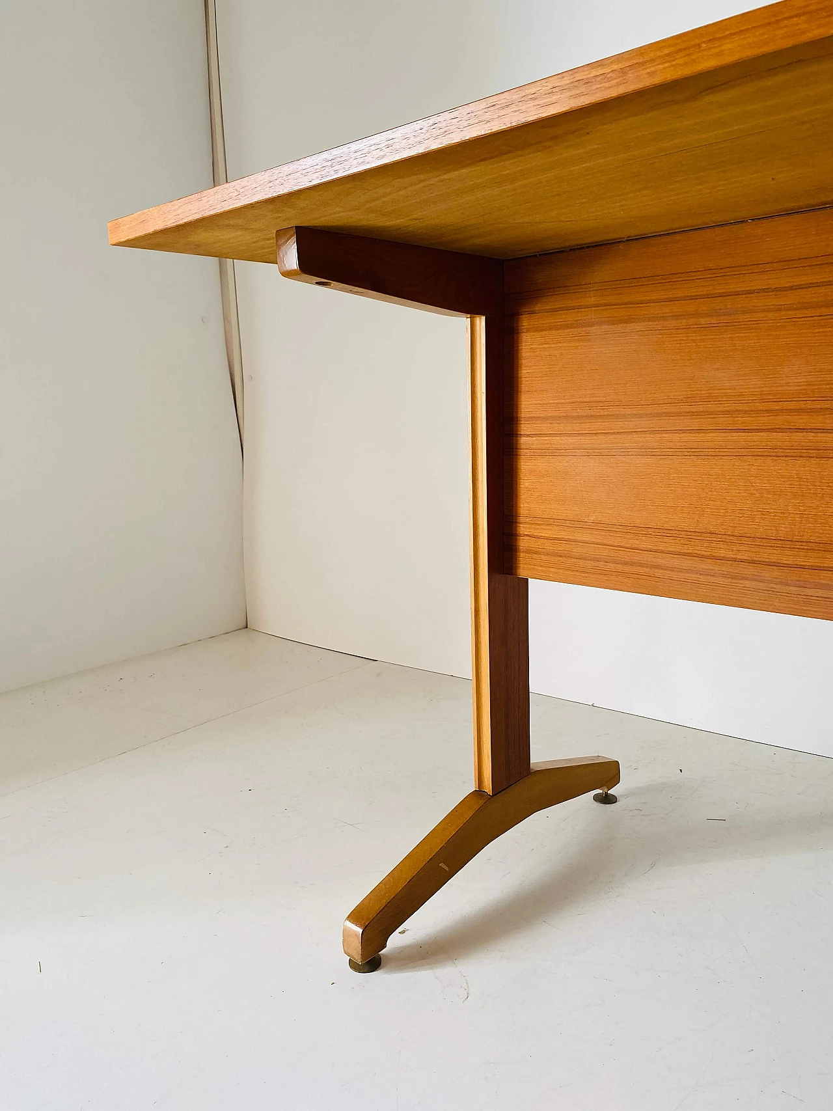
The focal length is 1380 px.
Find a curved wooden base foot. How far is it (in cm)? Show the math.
Pixel: (465, 845)
Edge pixels: (343, 934), (605, 757)
Size in pixels = √((605 - 343)² + (934 - 757)²) = 316 px
True size ≈ 36.0 cm
Distance = focal length · true size / size in pixels = 1380 · 36.0 / 316 = 157.2 cm
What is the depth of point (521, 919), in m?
1.55
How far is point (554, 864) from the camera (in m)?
1.67
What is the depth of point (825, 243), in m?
1.32
